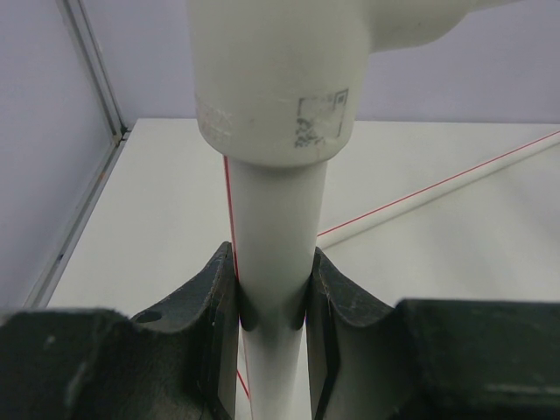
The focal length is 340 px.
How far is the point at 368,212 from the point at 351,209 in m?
0.027

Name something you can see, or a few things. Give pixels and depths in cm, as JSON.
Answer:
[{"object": "elbow fitting", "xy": [280, 79], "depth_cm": 5.9}]

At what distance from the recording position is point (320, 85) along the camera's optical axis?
6.1cm

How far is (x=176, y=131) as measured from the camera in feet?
2.220

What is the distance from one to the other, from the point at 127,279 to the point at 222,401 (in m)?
0.405

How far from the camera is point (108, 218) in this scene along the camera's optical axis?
51.6 cm

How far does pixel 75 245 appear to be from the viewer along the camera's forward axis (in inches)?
19.23

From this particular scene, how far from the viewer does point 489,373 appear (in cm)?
3.1

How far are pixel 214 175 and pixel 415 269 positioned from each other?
349 millimetres

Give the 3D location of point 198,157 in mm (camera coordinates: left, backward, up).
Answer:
(149, -620, 98)

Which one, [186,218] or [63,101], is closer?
[186,218]

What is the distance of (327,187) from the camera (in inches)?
22.54

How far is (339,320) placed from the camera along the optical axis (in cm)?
6.9

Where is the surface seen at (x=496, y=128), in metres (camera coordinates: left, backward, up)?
(-0.453, -0.714, 0.176)

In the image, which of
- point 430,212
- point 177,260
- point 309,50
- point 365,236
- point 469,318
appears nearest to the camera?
point 469,318

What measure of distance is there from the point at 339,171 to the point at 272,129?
55.3 centimetres

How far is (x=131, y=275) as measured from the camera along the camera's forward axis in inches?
17.65

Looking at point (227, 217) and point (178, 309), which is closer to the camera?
point (178, 309)
